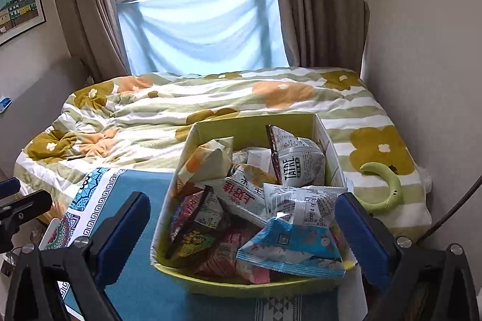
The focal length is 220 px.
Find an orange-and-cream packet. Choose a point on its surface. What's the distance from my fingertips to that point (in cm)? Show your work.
Where the fingertips would meet: at (242, 192), depth ≈ 12.9 cm
Orange-and-cream packet: at (211, 161), depth ≈ 28.9 cm
Ahead = object depth - fingertip depth = 28.9 - 12.9 = 16.0 cm
Right of the fingertips ≈ -4.0 cm
Down from the fingertips ≈ 0.3 cm
Straight-line distance = √(ahead² + right² + down²) = √(16.0² + (-4.0)² + 0.3²) = 16.5 cm
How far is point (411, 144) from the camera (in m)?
0.760
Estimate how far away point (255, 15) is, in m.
1.321
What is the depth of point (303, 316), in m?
0.210
